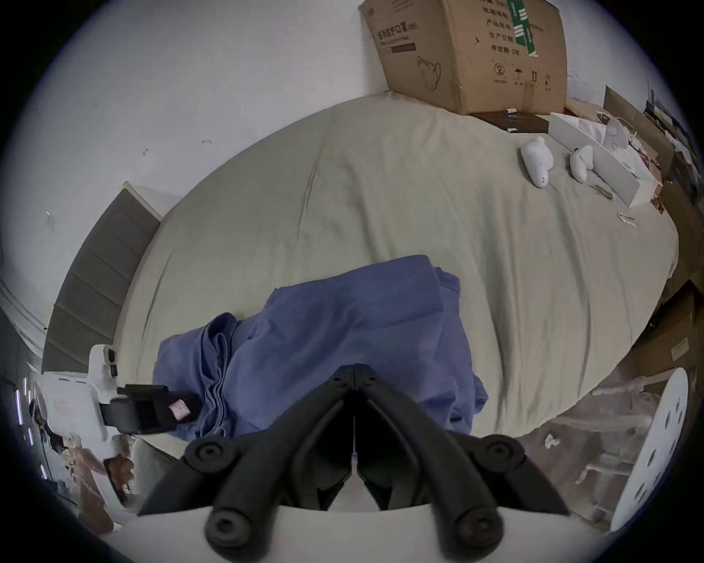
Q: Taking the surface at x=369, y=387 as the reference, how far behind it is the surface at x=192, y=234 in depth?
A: 387mm
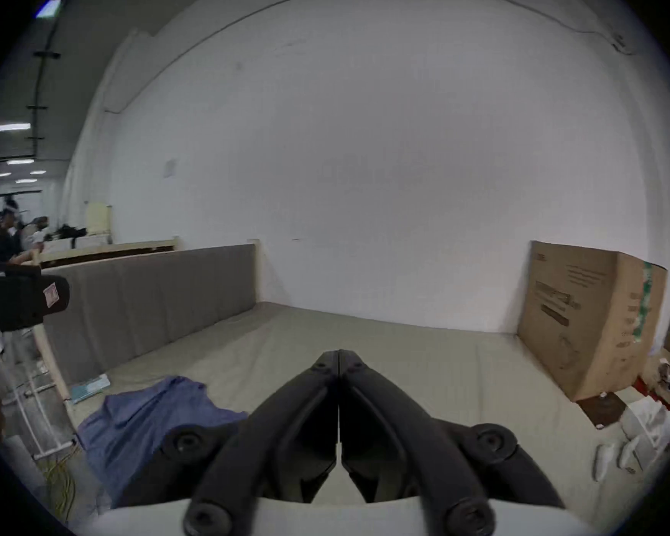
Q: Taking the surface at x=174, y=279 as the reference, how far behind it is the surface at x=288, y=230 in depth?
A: 474mm
